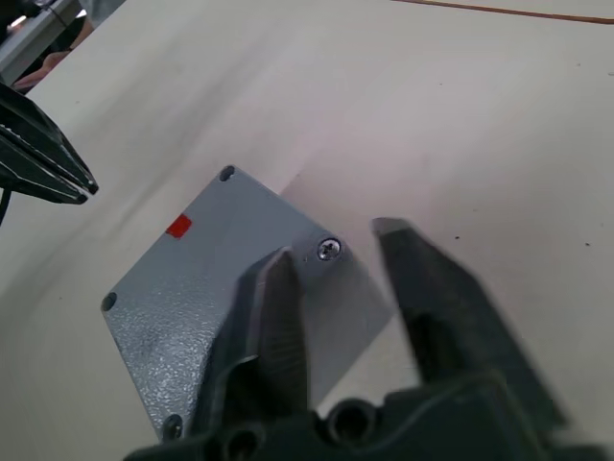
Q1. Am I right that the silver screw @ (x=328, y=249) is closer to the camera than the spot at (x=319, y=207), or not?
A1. yep

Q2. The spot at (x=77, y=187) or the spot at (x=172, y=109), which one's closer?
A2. the spot at (x=77, y=187)

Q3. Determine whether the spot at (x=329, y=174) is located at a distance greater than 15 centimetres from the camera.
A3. yep

